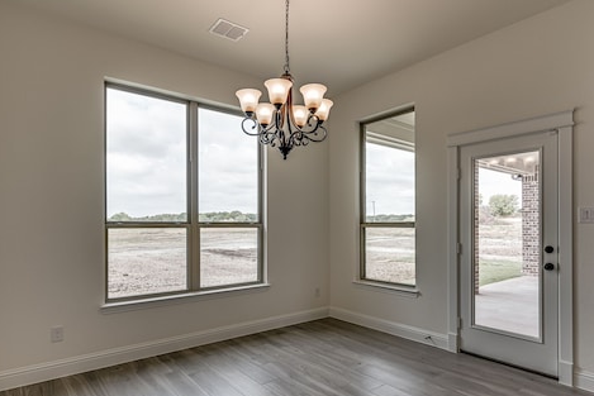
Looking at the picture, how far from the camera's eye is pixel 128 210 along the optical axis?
350 centimetres

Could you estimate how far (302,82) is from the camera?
4.61m

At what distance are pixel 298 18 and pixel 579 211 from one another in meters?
2.75

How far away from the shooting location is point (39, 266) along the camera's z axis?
9.56ft

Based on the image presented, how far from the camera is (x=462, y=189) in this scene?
3.67 meters

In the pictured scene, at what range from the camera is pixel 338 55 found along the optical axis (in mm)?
3914

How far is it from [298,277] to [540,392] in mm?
2712

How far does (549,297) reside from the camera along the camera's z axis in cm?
304

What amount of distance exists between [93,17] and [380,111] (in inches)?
120

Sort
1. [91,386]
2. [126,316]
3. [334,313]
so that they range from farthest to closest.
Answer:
[334,313] → [126,316] → [91,386]

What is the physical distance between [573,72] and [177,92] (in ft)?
11.4

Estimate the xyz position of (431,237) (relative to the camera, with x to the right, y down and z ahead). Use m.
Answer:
(1.41, 0.42, 3.88)

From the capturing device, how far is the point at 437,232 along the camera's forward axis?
3825mm

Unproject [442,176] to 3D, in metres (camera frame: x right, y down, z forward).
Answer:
(1.49, -0.21, 3.82)

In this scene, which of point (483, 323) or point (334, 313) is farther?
point (334, 313)

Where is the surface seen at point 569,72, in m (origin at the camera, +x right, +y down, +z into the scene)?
(2.14, -0.98, 3.01)

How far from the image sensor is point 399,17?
3.22 m

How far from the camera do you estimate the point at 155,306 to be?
11.5 ft

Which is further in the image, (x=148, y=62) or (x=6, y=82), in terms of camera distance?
(x=148, y=62)

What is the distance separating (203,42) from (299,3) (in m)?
1.09

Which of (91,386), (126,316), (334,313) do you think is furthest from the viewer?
(334,313)

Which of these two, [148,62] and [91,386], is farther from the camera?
[148,62]

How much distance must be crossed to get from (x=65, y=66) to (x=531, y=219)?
4.20m
